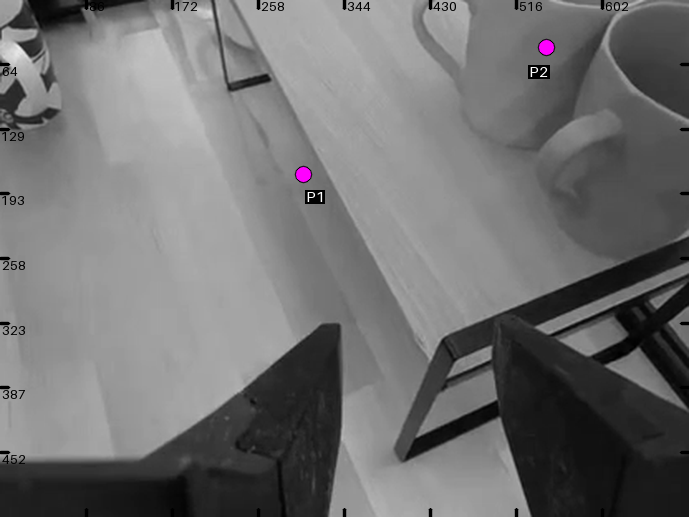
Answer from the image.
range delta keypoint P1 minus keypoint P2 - 24.8 cm
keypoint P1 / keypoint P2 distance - 28.2 cm
